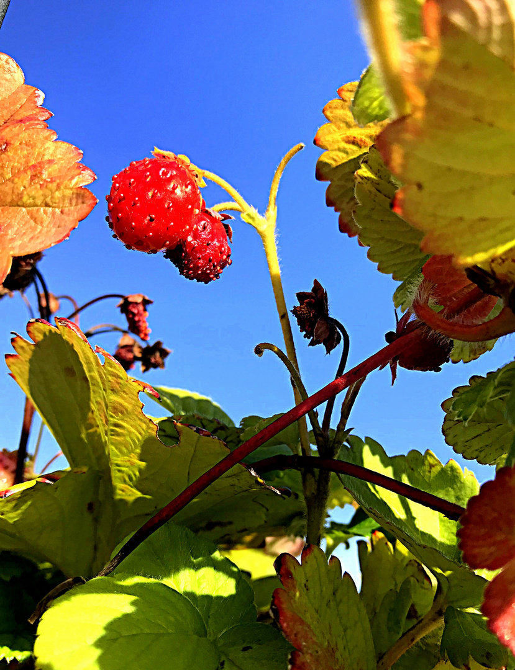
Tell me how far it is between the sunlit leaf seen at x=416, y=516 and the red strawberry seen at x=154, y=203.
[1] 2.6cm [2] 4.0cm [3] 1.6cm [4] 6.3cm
4
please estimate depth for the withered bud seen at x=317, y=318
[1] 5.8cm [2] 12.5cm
2
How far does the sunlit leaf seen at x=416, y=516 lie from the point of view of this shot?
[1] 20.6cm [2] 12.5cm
2
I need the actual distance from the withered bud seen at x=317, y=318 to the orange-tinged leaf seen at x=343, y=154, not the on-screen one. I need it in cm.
2.7cm
